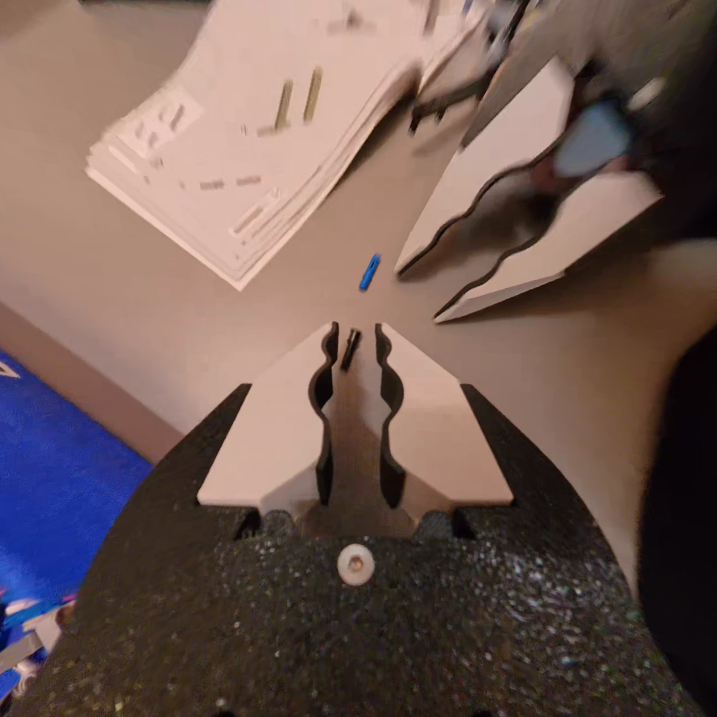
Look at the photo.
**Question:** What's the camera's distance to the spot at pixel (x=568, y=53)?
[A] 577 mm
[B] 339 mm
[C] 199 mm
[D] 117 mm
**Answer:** D

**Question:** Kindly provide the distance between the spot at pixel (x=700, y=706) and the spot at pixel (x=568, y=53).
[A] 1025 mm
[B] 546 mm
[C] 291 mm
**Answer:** C

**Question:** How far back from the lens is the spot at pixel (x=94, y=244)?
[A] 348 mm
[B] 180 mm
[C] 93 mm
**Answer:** B

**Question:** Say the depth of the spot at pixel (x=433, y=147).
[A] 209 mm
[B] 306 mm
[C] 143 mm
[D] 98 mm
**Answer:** A

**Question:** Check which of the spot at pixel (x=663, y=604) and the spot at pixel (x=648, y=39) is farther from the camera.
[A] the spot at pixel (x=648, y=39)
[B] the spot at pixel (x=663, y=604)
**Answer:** B

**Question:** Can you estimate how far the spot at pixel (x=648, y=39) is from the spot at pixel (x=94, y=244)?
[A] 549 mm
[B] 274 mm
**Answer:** B

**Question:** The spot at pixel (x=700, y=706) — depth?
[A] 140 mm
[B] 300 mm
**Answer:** A

